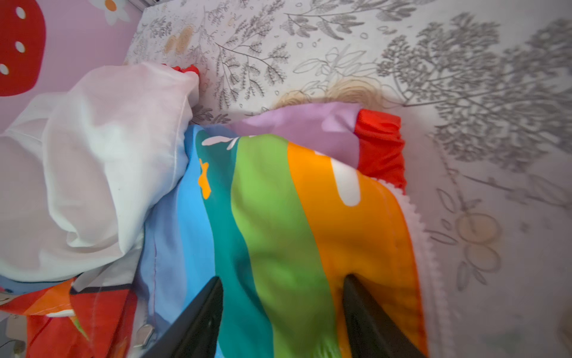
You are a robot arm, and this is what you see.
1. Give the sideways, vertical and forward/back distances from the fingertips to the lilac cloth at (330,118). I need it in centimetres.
right 2.9 cm / up 6.3 cm / forward 5.4 cm
